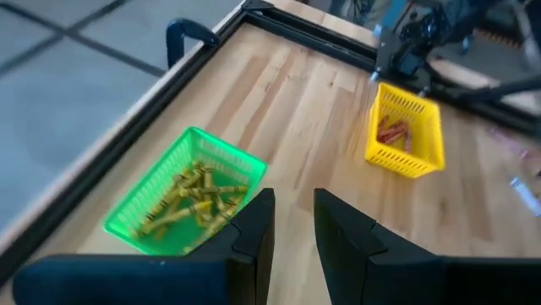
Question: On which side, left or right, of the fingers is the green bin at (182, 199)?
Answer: Left.

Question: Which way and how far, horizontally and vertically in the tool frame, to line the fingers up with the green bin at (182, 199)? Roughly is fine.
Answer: Left by 121 mm and down by 111 mm.

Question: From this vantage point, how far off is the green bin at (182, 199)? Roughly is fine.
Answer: 335 mm.

